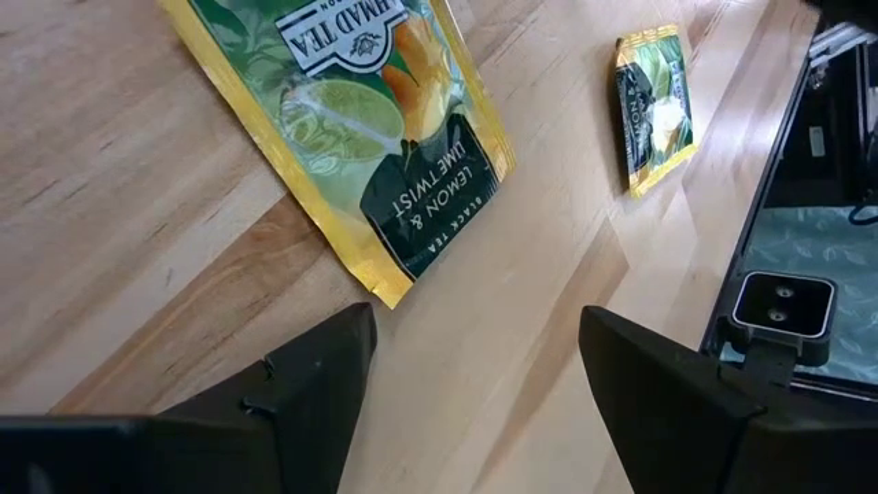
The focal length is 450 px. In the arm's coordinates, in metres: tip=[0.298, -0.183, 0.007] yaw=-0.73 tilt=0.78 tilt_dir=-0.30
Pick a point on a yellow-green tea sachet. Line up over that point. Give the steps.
Yellow-green tea sachet: pixel (346, 80)
Where the gripper would land: (445, 319)
Gap right in the image: about -0.033 m
Gap up in the image: about 0.055 m
Image right, in the arm's axes = (cos(yaw), sin(yaw)) = (cos(-0.73), sin(-0.73)) = (0.745, -0.667)
Image up, in the arm's axes = (-sin(yaw), cos(yaw)) = (0.667, 0.745)
Move = gap right * image right + gap up * image up = -0.033 * (0.745, -0.667) + 0.055 * (0.667, 0.745) = (0.012, 0.063) m
Target = tip + move = (0.298, -0.183) + (0.012, 0.063) = (0.310, -0.120) m
Length of the move = sqrt(0.012^2 + 0.063^2) = 0.064 m
Lined up already (within 0.02 m)? 0.064 >= 0.02, so no
